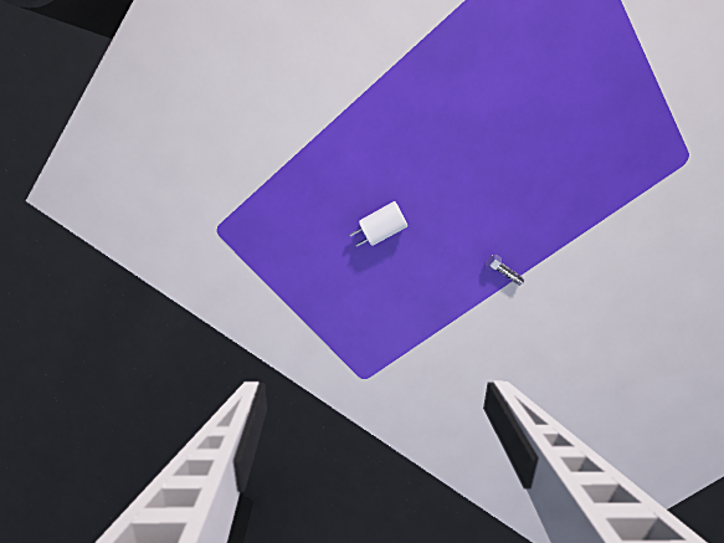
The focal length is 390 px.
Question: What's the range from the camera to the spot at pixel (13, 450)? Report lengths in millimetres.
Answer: 1397

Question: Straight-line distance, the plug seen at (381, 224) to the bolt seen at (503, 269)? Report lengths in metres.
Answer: 0.146

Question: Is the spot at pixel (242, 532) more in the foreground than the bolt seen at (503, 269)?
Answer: no

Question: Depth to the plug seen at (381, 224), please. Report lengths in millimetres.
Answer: 387

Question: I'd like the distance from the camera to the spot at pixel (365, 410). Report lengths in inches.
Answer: 19.8

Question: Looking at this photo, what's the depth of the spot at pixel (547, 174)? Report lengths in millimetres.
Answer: 403

